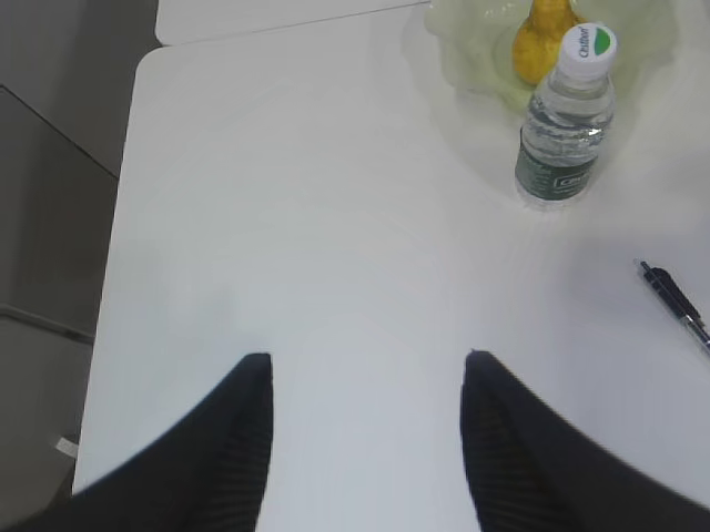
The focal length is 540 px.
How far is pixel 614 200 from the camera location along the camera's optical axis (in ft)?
1.546

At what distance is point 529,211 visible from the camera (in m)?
0.481

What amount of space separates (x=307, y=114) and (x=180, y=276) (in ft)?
0.686

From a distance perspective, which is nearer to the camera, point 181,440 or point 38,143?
point 181,440

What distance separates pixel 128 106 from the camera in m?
1.269

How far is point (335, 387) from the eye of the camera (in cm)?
45.4

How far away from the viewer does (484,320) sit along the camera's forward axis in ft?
1.481

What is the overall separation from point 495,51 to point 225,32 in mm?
308

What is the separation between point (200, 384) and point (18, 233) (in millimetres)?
673

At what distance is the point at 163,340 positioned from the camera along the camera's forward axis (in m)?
0.501

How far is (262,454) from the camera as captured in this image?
10.9cm

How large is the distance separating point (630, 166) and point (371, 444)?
1.066 ft

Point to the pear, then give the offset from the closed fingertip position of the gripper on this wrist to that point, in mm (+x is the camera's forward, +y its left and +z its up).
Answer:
(540, 33), offset (356, -158, 218)

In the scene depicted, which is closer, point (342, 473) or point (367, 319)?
point (342, 473)

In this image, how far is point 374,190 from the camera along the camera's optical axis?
20.45 inches

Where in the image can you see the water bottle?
(566, 122)

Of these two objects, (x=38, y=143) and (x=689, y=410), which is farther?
(x=38, y=143)

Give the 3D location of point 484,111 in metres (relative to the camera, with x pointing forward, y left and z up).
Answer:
(0.530, -0.124, 0.133)

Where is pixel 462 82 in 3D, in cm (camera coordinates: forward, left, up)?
(49.9, -9.7, 15.1)
